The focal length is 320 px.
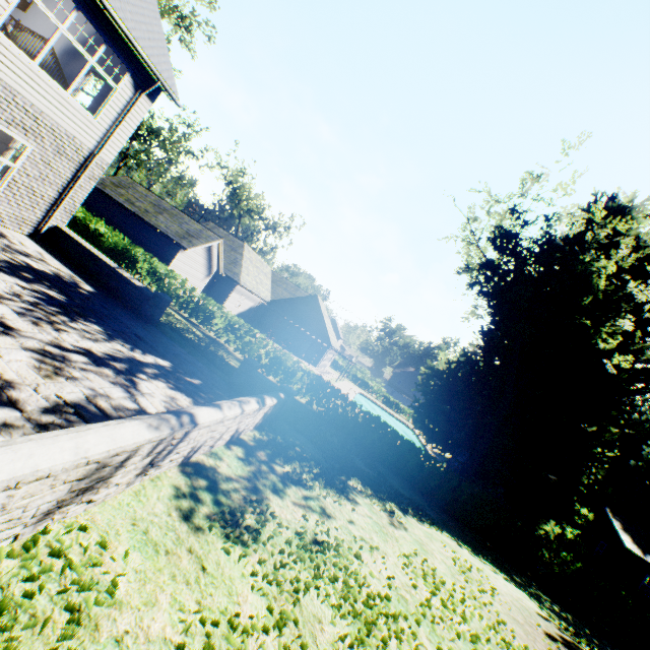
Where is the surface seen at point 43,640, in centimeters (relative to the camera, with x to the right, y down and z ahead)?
(-190, 212, 219)

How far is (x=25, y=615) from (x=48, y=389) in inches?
120

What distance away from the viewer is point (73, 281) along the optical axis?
30.7ft

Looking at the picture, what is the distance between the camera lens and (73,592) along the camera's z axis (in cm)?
256

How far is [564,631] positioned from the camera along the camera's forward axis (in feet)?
28.2

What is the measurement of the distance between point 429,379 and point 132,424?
22969 mm

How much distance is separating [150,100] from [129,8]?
7.66ft

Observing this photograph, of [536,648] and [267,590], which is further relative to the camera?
[536,648]

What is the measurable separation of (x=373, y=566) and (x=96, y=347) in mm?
6660

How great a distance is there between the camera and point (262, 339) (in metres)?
18.7

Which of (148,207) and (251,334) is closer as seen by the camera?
(251,334)

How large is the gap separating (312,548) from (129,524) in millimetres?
2760

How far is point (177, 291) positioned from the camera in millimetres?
20875

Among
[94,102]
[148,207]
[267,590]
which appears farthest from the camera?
[148,207]

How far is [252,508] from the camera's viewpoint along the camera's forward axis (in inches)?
197

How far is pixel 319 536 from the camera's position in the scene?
5500 millimetres

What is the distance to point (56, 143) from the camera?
9.88 m

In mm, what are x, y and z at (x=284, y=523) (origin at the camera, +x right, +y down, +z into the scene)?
(-641, 3172, 5191)

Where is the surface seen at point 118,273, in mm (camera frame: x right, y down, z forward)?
(-6707, -1664, 10547)

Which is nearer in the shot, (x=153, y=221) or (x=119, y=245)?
(x=119, y=245)

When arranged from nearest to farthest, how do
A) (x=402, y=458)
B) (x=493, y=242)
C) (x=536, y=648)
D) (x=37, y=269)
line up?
1. (x=536, y=648)
2. (x=37, y=269)
3. (x=402, y=458)
4. (x=493, y=242)

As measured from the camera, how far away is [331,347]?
42562 millimetres

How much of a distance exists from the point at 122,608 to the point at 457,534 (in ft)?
48.8
